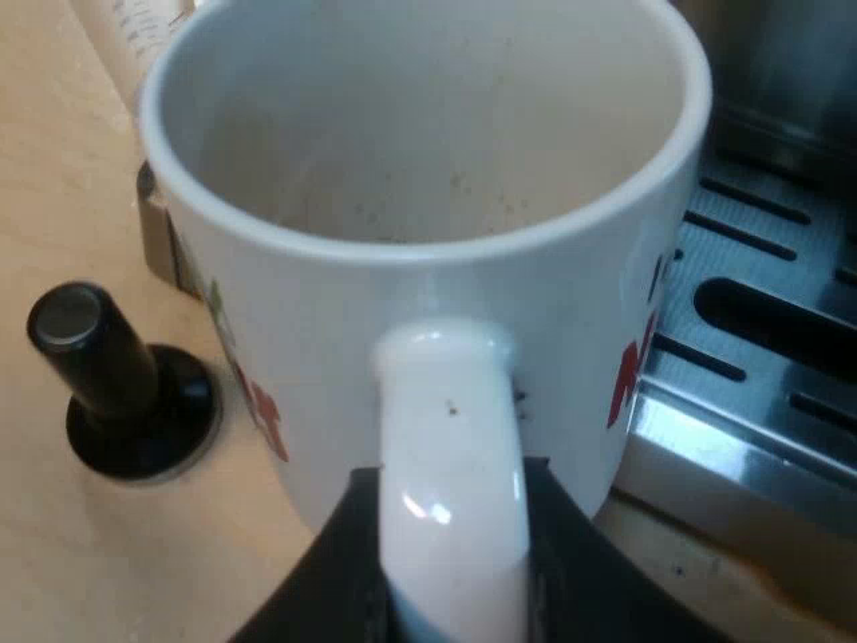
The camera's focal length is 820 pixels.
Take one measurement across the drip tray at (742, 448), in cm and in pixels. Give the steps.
Actual size: about 12.7 cm
Edge pixels: (736, 158), (736, 549)
Size in the image = 549 - 158 = 391 px
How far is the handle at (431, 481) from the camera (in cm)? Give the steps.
Actual size: about 1.5 cm
Edge pixels: (381, 483), (523, 479)
Size in the image = sqrt((523 - 381)^2 + (483 - 479)^2) = 142 px
Distance from the camera = focal length * actual size / size in the image = 820 * 1.5 / 142 = 8.7 cm
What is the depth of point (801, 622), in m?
0.250
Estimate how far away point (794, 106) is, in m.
0.269
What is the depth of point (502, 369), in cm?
10.0
